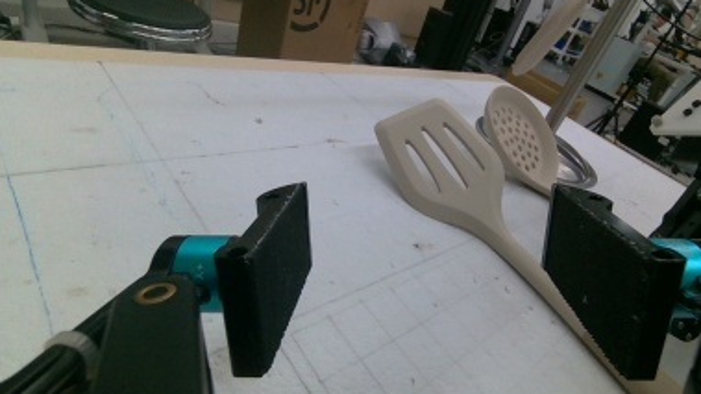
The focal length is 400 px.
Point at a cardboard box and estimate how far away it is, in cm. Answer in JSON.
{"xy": [313, 15], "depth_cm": 170.4}
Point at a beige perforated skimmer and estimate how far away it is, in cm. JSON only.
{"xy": [520, 139], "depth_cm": 39.1}
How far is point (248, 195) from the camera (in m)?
0.23
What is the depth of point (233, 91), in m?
0.33
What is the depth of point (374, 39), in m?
2.43
